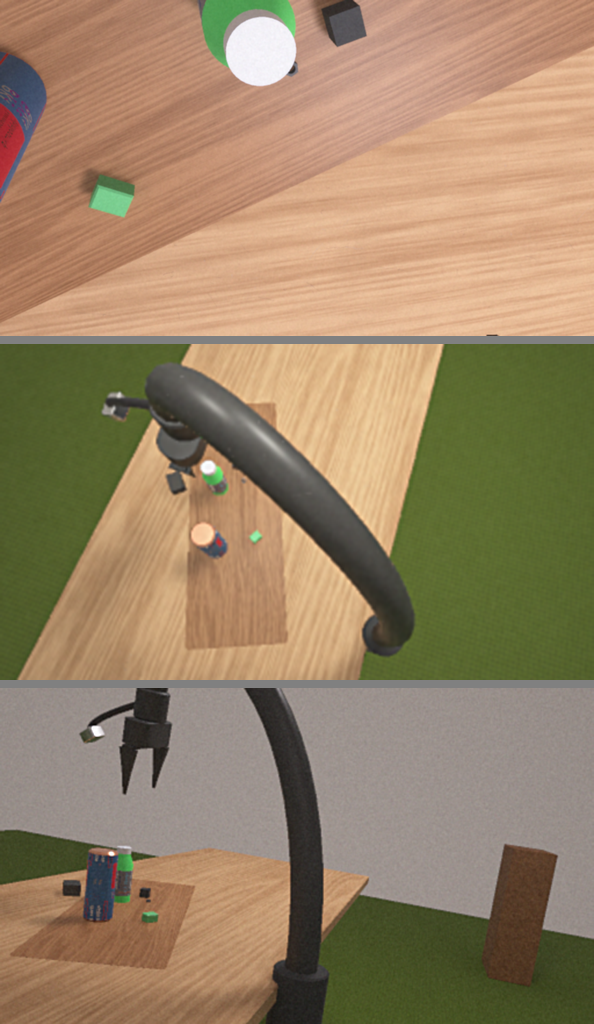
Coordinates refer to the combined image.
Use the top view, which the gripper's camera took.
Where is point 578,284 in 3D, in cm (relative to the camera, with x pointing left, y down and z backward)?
(-28.7, 11.9, -54.3)

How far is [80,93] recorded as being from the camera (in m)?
0.341

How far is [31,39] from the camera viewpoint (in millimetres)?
319

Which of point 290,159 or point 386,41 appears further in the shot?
point 290,159

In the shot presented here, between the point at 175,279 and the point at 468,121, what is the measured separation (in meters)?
0.264

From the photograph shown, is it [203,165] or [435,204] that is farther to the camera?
[435,204]

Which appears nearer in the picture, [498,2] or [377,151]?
[498,2]

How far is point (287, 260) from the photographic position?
44.7 cm

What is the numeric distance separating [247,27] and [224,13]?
2.4 cm

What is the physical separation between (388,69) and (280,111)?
8.1 cm

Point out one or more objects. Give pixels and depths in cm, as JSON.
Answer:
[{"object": "block", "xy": [344, 23], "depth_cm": 33.2}, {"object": "nut", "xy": [293, 70], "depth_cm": 35.9}, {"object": "bottle", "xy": [251, 37], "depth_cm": 22.2}]

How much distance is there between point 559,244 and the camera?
50.7cm

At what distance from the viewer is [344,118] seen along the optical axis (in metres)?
0.389

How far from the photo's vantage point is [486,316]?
1.769 ft

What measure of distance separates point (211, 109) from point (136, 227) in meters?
0.110

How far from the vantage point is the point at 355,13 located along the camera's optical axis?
330 millimetres

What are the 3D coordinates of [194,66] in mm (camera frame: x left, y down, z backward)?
(67, -66, -347)

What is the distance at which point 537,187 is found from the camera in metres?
0.464
